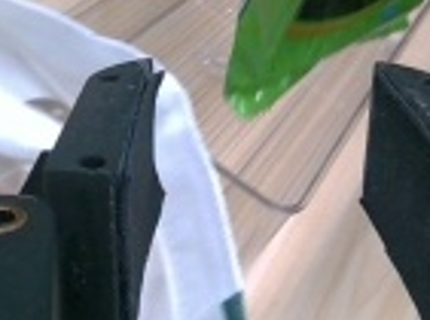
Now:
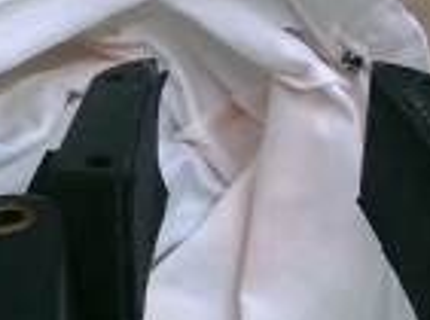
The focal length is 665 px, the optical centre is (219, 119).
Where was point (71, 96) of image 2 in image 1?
out of view
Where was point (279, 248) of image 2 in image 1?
out of view
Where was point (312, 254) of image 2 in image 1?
out of view
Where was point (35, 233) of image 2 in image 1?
on the gripper
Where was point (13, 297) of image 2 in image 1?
on the gripper
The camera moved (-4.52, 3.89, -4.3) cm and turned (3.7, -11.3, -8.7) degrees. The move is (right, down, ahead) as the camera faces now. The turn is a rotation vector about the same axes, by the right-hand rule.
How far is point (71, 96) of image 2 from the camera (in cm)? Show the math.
Same point in image 1: out of view, so can't triangulate
Estimated depth ≈ 27.8 cm
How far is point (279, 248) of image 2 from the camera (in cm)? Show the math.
Same point in image 1: out of view, so can't triangulate
Estimated depth ≈ 25.4 cm
